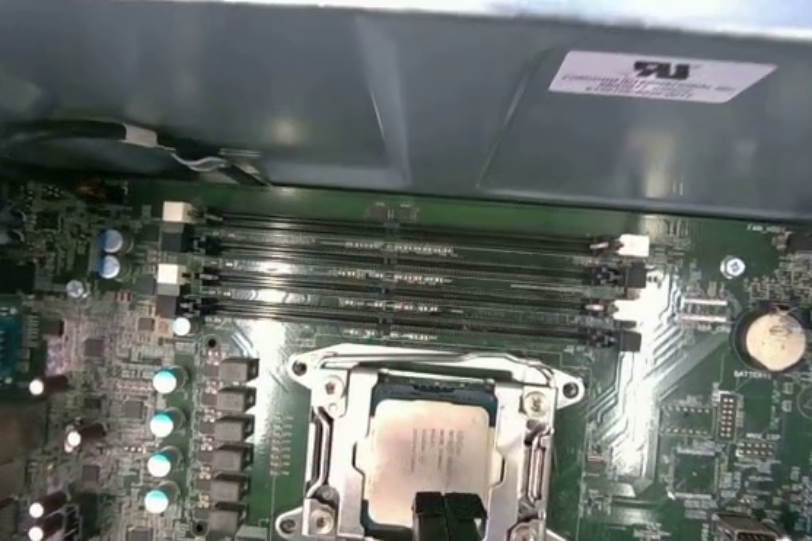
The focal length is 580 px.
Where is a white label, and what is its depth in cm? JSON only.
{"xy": [588, 70], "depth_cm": 9.1}
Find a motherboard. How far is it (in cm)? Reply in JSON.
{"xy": [241, 369], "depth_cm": 20.1}
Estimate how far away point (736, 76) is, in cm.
8.8
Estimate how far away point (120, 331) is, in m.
0.21
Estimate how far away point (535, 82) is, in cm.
9.7
